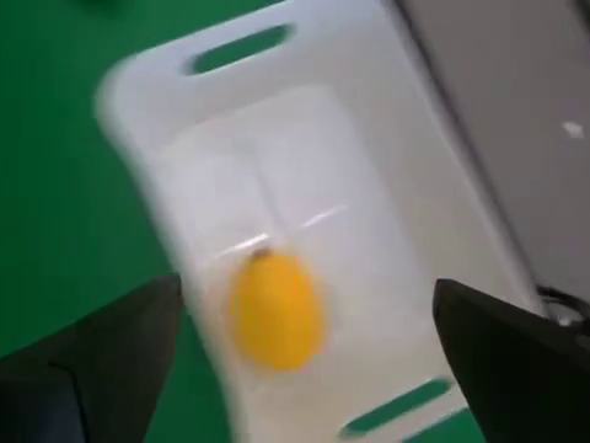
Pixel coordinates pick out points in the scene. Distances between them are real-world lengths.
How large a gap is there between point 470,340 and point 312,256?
0.155 meters

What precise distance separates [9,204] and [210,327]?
14.4 centimetres

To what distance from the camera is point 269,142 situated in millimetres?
251

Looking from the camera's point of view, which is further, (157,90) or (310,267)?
(310,267)

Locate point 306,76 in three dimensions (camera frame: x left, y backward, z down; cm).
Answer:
(-0.7, -24.0, -8.7)

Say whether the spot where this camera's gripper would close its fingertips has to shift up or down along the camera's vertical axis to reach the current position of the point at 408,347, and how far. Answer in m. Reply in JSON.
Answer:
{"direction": "down", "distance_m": 0.056}

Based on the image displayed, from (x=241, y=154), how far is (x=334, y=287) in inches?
3.95

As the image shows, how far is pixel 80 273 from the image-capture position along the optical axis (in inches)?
9.11

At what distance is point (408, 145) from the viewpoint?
0.840 ft

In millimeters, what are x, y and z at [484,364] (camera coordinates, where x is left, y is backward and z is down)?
(-41, -87, 31)

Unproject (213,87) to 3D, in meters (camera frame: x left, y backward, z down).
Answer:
(0.046, -0.223, -0.075)

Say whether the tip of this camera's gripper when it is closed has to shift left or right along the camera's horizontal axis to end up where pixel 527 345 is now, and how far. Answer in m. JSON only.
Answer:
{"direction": "right", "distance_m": 0.038}

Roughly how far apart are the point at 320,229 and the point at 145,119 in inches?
4.65

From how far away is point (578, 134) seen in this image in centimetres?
28.7

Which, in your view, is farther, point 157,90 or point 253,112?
point 253,112

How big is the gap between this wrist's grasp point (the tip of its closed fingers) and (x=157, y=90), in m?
0.130

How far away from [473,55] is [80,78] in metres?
0.266

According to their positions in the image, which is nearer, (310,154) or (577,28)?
(310,154)

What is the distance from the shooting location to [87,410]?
60 mm

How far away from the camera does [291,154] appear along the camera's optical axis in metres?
0.252

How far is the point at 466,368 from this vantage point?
9.3 cm

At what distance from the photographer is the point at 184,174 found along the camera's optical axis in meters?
0.244

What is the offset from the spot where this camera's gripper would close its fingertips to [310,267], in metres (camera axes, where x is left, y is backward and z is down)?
(-0.004, -0.133, 0.009)

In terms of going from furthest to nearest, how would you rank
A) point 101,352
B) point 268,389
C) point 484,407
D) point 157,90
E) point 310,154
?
point 310,154
point 268,389
point 157,90
point 484,407
point 101,352

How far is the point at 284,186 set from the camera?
0.249 m

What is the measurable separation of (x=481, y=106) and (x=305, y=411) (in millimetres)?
230

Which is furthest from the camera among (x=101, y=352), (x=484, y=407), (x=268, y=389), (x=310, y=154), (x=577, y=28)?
(x=577, y=28)
